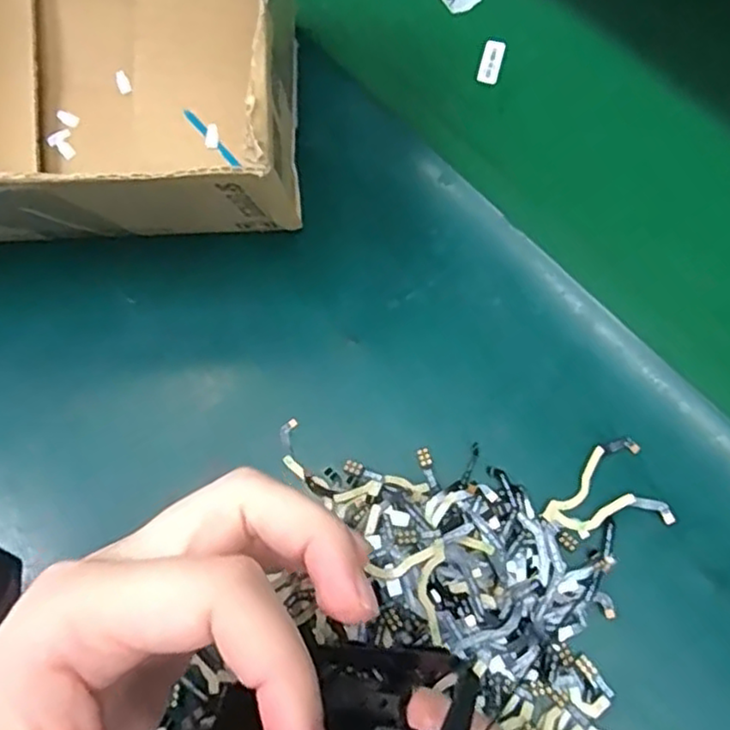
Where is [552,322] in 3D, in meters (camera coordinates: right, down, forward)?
(0.083, -0.019, 0.292)

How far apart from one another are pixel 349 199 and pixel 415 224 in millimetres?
34

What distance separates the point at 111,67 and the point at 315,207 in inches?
4.67

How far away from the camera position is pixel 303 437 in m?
0.28

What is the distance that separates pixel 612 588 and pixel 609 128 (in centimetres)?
24.7

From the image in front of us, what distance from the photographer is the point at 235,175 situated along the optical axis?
22.1 centimetres

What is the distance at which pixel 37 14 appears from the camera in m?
0.32

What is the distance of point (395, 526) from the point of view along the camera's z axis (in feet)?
0.85

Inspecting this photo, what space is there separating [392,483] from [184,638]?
0.428 ft

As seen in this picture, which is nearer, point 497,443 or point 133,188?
point 133,188

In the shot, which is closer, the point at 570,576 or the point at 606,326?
the point at 570,576

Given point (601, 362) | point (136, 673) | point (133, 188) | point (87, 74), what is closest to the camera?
point (136, 673)

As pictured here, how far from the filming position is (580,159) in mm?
365

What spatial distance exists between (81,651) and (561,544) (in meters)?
0.17

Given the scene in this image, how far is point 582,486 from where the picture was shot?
10.48 inches

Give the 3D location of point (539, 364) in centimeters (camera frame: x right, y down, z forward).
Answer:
(7.6, -0.1, 28.5)

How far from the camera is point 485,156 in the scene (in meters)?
0.36

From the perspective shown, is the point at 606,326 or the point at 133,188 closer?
the point at 133,188

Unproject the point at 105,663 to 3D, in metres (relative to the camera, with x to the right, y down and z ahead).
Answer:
(-0.056, 0.065, 0.152)

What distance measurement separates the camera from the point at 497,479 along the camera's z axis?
0.877 ft

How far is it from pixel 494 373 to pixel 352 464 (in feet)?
0.23

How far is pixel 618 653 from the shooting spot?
0.25 metres

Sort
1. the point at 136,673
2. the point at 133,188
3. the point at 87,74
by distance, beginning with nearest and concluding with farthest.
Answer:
the point at 136,673 → the point at 133,188 → the point at 87,74
